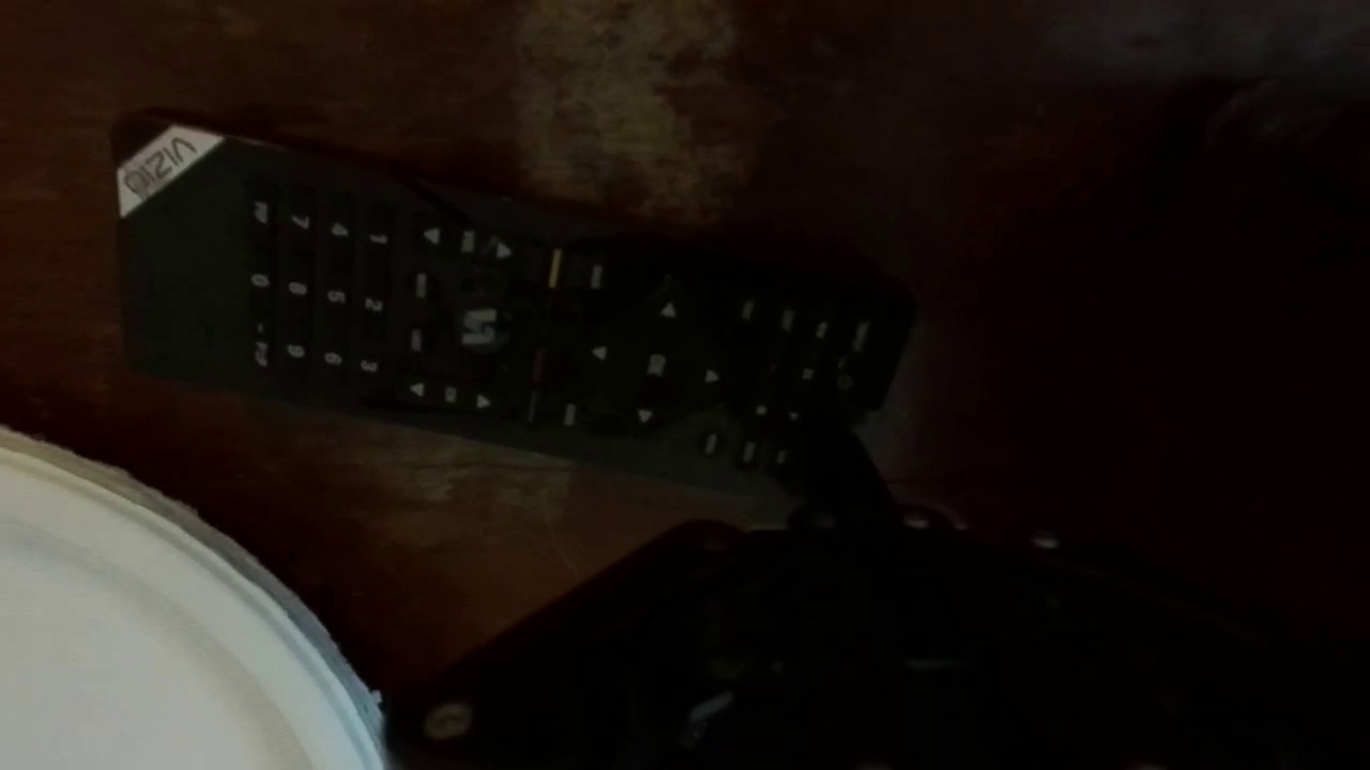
Question: How long is the black VIZIO remote at pixel 368,292, measured along its longest visible side?
Answer: 163 millimeters

